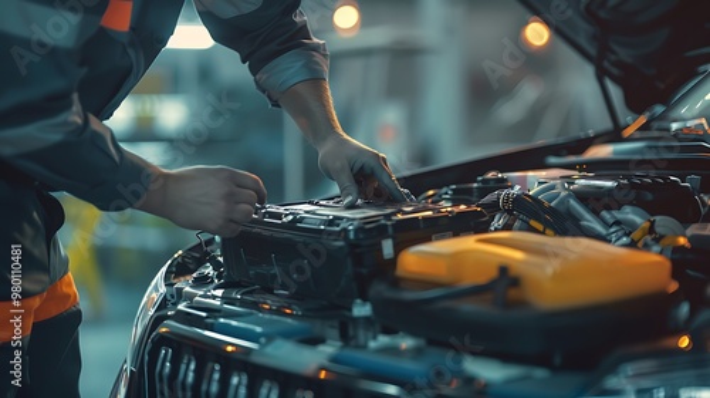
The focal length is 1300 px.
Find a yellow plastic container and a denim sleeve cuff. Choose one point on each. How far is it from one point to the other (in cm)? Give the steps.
Yellow plastic container: at (541, 267), depth ≈ 142.0 cm
Denim sleeve cuff: at (293, 70), depth ≈ 193.8 cm
Gap in the image plane ≈ 39.9 cm
Depth gap = 193.8 - 142.0 = 51.8 cm
Distance = sqrt(gap in the image plane^2 + depth gap^2) = sqrt(39.9^2 + 51.8^2) = 65.4 cm
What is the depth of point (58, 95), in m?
1.544
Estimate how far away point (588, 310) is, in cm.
139.6
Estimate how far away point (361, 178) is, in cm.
186.5
